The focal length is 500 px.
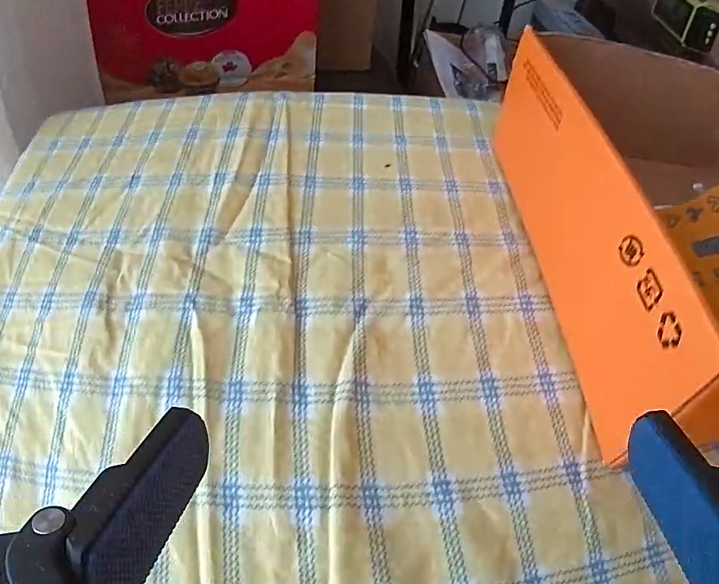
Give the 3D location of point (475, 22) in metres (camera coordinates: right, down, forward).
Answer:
(0.244, -0.591, 0.974)

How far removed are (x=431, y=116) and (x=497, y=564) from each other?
297 mm

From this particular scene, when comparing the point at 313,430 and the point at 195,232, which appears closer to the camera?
the point at 313,430

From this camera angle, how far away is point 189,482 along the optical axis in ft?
0.318

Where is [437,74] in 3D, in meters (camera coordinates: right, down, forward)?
(0.102, -0.295, 0.637)

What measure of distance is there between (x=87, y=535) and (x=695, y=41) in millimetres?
875

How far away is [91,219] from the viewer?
27.2 centimetres

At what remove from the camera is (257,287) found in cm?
24.8

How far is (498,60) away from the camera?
65.9 cm

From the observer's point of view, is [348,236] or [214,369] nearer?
[214,369]

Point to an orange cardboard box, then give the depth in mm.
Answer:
[593, 242], 204 mm

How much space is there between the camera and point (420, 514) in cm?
18.3

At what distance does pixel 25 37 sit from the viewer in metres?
0.357

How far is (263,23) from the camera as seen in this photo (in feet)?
1.815

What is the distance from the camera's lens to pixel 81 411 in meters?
0.201

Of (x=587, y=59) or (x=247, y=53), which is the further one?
(x=247, y=53)

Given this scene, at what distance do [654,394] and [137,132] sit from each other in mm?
348

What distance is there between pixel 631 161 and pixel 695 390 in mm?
261
